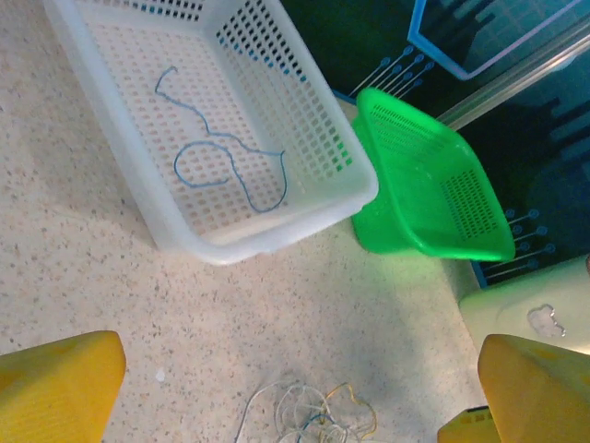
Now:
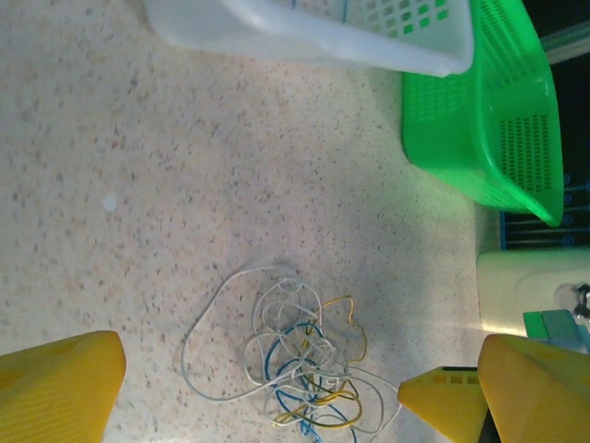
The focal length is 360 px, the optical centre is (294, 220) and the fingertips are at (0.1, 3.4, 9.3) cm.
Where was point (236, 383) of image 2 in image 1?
out of view
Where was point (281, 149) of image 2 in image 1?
[264, 288]
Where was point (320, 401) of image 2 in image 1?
out of view
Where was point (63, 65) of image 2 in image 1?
[115, 298]
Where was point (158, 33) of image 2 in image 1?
[163, 250]
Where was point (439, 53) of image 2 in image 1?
[353, 195]
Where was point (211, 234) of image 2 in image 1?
[231, 371]
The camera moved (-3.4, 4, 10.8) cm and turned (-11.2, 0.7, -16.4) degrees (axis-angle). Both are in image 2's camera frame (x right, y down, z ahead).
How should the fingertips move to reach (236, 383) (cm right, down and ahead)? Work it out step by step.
Match in image 1: out of view, so can't triangulate
Estimated depth ≈ 23.2 cm
Right of the camera = (x − centre x) × depth / focal length = (236 − 294) × 23.2 / 360 = -3.7 cm
Down from the camera = (y − centre y) × depth / focal length = (383 − 220) × 23.2 / 360 = 10.5 cm
Offset = (right, down, depth) − fingertips = (-3.7, 10.5, 23.2) − (0.1, 3.4, 9.3) = (-3.8, 7.1, 13.9) cm
Would closing now pinch that exact spot? no
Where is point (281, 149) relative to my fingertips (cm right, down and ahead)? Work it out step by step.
Match in image 1: (264, 288)
Lens distortion: small
With the camera's turn undone = (264, 288) rotated by (11.2, -0.7, 16.4) degrees = (252, 206)
Shift in y = 206 − 149 = 57 px
Pixels from centre = 206 − 220 = -14 px
Depth = (focal length × move down − pixels from centre × move ahead) / shift = (360 × 4 − (-14) × 10.8) / 57 = (1440 − (-151.2)) / 57 = 1591.2 / 57 = 27.9 cm
Right of the camera = (x − centre x) × depth / focal length = (281 − 294) × 27.9 / 360 = -1.0 cm
Down from the camera = (y − centre y) × depth / focal length = (149 − 220) × 27.9 / 360 = -5.5 cm
Offset = (right, down, depth) − fingertips = (-1.0, -5.5, 27.9) − (0.1, 3.4, 9.3) = (-1.1, -8.9, 18.6) cm
Would closing now pinch that exact spot? no
